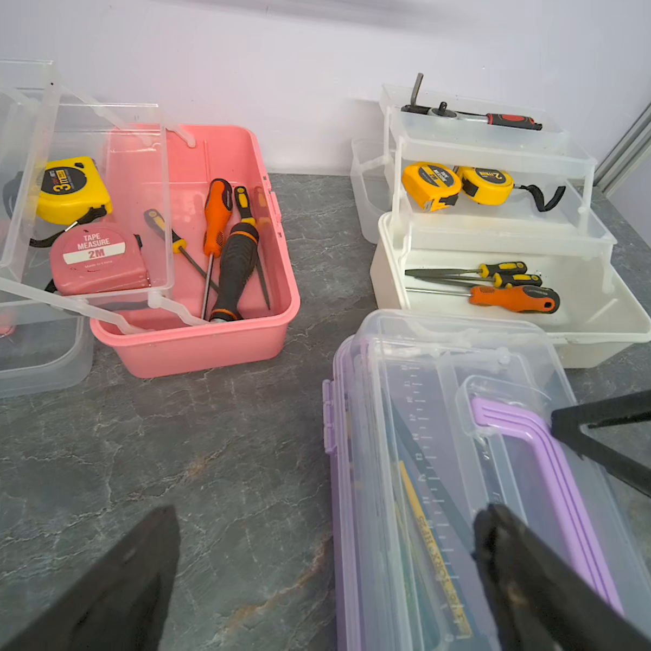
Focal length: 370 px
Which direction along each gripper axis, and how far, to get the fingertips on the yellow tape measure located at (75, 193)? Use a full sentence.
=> The fingertips need to go 7.7 inches to the left, 1.6 inches up and 9.4 inches forward.
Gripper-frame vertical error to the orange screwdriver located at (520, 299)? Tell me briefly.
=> Go 3.3 inches down.
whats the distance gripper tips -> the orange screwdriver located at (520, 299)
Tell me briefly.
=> I'd put it at 16.1 inches.
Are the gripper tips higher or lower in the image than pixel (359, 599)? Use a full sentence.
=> The gripper tips are higher in the image.
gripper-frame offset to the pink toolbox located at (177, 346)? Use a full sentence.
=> It's 4.5 inches to the left, 2.3 inches down and 7.3 inches forward in the gripper's frame.
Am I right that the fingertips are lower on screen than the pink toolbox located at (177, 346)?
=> Yes.
